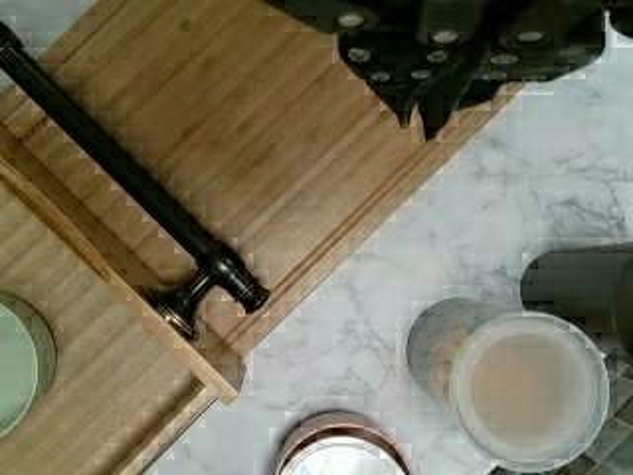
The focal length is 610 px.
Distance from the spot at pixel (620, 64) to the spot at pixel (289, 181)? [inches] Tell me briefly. Close to 12.5 inches.
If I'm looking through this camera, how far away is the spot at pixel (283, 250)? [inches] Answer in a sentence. It's about 20.5 inches away.
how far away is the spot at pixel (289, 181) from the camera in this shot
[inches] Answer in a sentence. Its depth is about 20.5 inches.
